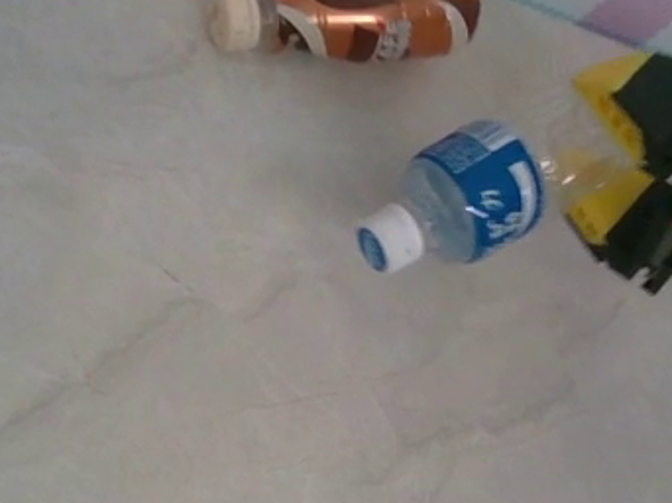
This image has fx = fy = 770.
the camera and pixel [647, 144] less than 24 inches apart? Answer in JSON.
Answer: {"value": true}
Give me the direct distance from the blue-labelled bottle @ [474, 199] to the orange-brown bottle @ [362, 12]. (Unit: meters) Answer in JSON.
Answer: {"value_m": 0.143}
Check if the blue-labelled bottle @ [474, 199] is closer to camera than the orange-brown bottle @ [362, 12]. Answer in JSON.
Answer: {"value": true}
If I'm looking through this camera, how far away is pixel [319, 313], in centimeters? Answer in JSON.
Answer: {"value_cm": 41.8}
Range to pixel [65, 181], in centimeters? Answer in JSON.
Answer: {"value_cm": 37.0}
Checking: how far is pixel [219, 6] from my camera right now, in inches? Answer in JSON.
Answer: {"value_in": 17.1}
